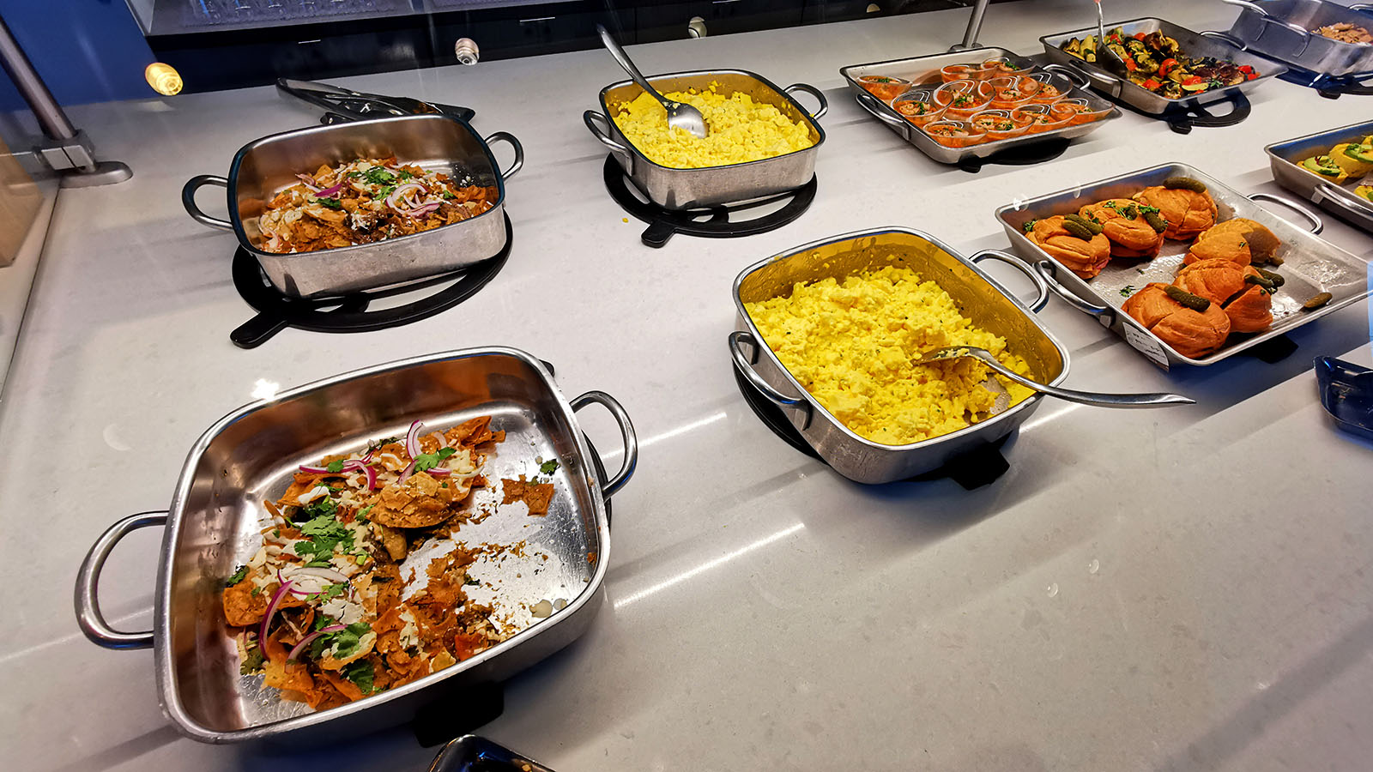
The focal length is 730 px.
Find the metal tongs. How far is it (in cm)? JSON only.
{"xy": [364, 103], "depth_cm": 91.0}
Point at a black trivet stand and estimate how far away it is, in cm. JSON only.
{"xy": [350, 304], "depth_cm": 70.6}
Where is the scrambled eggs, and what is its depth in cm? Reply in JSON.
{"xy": [882, 353], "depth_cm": 63.9}
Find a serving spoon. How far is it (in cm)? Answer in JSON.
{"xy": [1055, 390], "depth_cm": 55.4}
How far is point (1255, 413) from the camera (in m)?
0.696
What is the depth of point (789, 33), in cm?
120.6
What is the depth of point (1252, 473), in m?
0.652
